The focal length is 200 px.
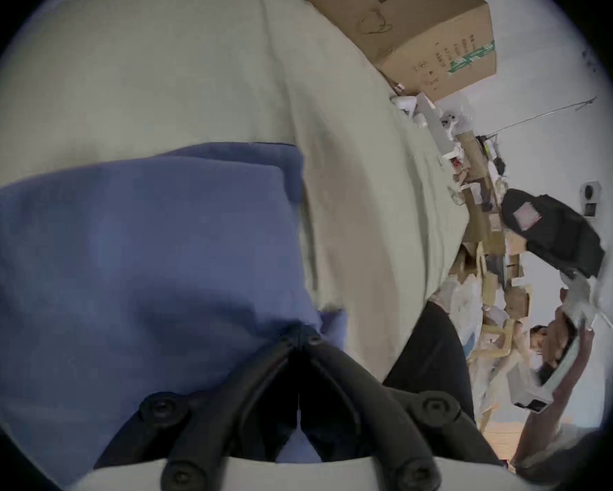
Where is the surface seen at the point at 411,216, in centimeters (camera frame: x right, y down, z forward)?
(14.7, -4.0, 25.1)

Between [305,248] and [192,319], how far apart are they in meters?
0.08

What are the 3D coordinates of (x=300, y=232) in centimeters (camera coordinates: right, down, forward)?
(-0.4, -0.9, 13.2)

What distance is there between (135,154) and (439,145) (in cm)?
90.3

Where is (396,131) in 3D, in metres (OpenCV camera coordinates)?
(0.165, -0.206, 0.299)

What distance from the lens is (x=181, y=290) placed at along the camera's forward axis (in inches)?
2.93

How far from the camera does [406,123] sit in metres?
0.38

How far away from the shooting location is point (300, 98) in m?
0.16

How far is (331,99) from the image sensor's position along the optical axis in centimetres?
19.4

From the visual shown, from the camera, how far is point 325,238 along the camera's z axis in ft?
0.48

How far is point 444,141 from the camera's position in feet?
1.96

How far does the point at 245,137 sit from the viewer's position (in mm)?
118

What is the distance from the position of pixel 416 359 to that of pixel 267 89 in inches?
13.73

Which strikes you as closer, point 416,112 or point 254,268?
point 254,268

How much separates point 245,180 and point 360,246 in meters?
0.11

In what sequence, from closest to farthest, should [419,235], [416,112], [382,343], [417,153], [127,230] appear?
1. [127,230]
2. [382,343]
3. [419,235]
4. [417,153]
5. [416,112]

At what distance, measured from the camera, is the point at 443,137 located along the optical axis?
0.59 meters

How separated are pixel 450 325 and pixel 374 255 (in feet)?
0.70

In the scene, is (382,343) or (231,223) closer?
(231,223)

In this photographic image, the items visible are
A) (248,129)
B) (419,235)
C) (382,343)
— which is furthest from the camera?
(419,235)

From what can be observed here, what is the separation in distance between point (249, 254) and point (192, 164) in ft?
0.19

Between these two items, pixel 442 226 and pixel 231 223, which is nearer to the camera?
pixel 231 223

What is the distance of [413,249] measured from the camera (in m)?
0.24
